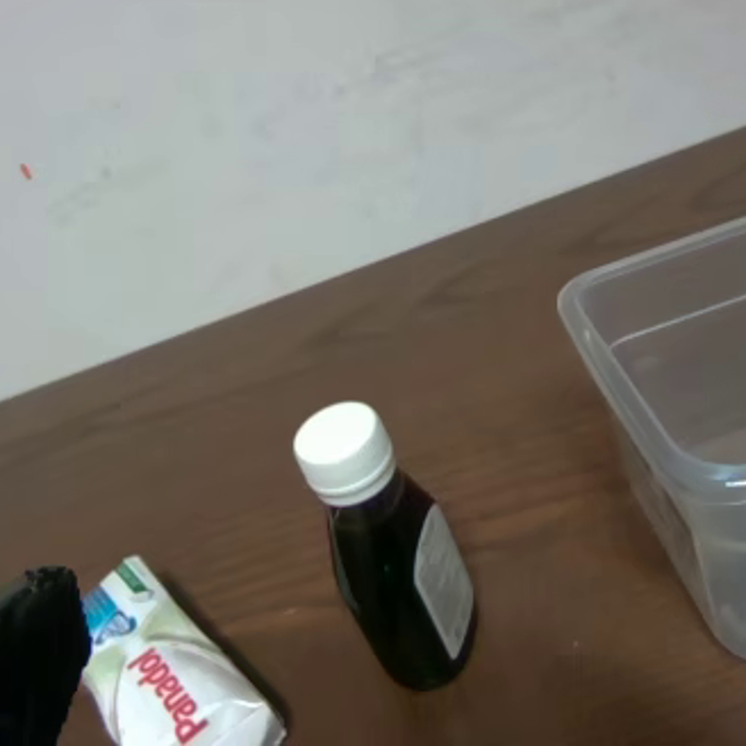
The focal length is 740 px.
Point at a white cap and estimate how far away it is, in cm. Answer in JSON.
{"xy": [344, 442], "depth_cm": 23.7}
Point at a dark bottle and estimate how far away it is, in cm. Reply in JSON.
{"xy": [403, 583], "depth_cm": 25.2}
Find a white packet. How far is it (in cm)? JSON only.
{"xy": [176, 699], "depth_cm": 27.2}
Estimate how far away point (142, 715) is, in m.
0.271
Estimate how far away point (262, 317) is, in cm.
60.4
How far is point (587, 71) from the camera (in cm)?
57.3
